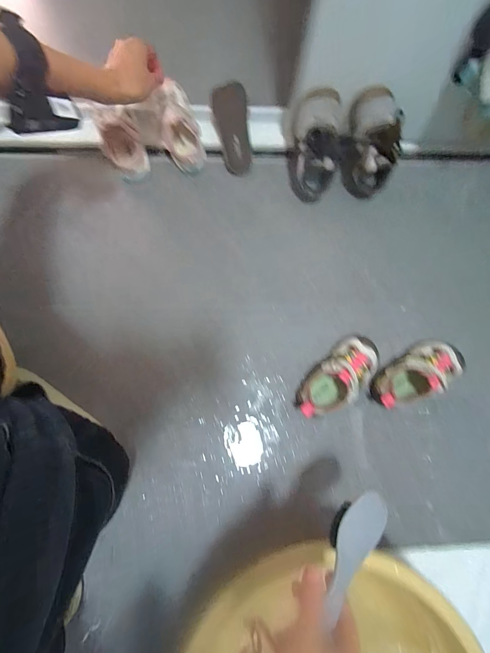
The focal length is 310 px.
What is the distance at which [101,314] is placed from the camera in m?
0.535

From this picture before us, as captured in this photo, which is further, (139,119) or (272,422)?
(139,119)

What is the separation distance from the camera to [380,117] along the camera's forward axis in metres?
0.508

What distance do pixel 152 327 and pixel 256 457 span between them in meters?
0.276

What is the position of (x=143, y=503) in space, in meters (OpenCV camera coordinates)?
(-0.155, 0.271, 0.479)

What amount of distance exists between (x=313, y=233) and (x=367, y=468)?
1.356ft

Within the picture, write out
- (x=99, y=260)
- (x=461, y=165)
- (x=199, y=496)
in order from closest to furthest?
(x=199, y=496) → (x=99, y=260) → (x=461, y=165)

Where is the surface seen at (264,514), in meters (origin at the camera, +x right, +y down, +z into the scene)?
(0.029, 0.281, 0.467)

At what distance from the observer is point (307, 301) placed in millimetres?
553

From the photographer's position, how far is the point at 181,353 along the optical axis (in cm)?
53.1

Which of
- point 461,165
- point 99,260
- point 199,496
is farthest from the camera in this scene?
point 461,165

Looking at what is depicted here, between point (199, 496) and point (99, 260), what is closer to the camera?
point (199, 496)

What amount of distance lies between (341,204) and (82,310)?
19.92 inches

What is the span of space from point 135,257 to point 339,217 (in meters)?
0.385

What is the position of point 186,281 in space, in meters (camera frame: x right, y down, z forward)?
(-0.105, -0.081, 0.564)

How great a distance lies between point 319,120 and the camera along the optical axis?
20.17 inches

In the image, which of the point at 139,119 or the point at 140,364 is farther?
the point at 139,119

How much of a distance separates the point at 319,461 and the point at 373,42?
0.710 metres

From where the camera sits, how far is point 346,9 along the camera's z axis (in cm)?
50.0

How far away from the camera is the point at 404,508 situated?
0.480 m

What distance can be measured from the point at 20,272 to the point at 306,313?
0.496 m

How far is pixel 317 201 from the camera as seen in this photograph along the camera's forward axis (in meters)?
0.597

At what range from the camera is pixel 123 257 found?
0.565m
